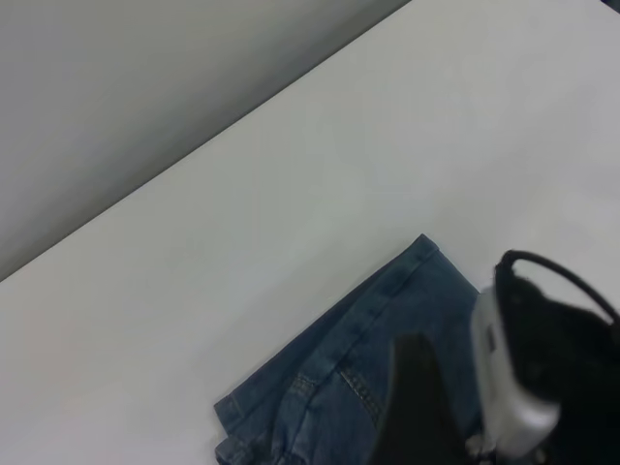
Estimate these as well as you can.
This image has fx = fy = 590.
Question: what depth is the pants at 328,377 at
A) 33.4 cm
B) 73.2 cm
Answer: A

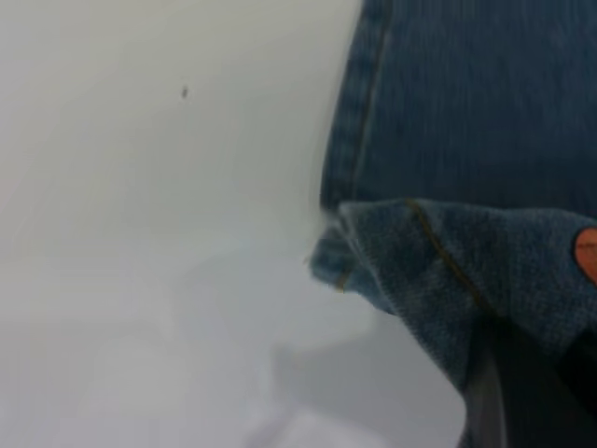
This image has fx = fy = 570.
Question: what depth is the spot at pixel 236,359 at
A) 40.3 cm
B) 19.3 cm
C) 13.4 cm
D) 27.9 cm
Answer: D

